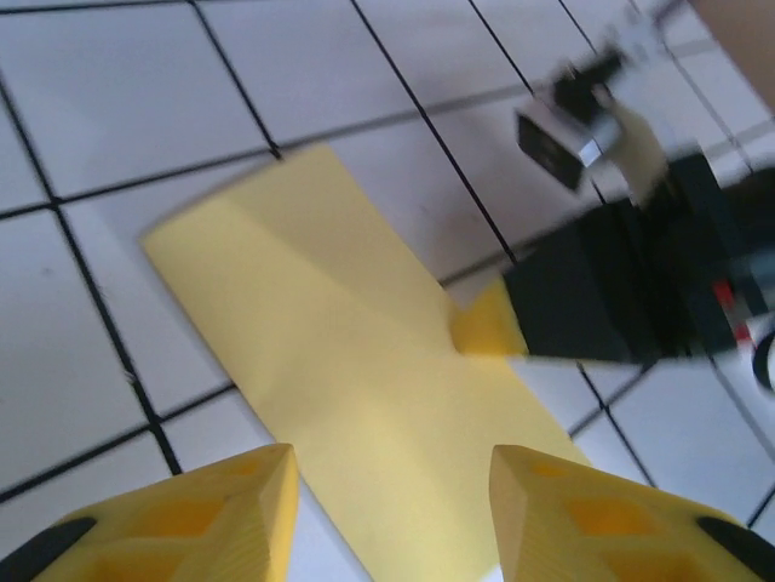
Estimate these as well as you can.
Does the extended centerline of the gripper come within 3 cm of the paper at x=345, y=364? (yes/no)
Answer:
no
how far forward along the gripper's axis is the paper at x=345, y=364 relative to the finger tips
(Unit: centimeters)
Answer:
about 11.1 cm
